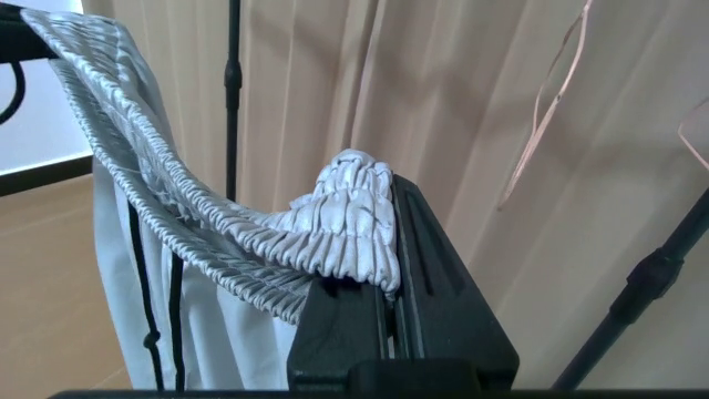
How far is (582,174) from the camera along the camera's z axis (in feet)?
2.08

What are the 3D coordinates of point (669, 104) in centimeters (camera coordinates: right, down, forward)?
(47.0, -14.3, 53.0)

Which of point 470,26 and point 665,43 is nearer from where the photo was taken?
point 665,43

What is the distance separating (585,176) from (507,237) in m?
0.19

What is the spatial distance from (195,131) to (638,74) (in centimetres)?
110.4

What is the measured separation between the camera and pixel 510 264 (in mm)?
782

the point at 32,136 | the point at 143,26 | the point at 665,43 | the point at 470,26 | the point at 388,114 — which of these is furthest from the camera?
the point at 32,136

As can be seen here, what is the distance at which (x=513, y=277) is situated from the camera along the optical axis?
789 millimetres

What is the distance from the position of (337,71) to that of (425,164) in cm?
28.0

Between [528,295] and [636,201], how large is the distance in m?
0.29

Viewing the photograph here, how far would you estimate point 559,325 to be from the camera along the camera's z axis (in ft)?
2.56

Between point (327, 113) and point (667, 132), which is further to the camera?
point (327, 113)

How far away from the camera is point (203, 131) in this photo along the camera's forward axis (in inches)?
43.69

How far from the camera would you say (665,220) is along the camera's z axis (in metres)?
0.60

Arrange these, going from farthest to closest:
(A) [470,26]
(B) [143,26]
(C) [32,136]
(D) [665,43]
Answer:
(C) [32,136] > (B) [143,26] > (A) [470,26] > (D) [665,43]

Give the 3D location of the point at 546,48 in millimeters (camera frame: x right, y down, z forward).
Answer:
(310, -246, 576)

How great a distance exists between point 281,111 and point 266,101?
0.05 m

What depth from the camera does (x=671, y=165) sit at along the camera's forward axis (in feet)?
1.84

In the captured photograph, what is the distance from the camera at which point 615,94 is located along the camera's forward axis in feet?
1.83

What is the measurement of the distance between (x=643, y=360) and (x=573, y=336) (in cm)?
12.5

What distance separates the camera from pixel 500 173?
0.71 meters

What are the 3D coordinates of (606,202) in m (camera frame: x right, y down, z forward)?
(0.447, 0.003, 0.634)
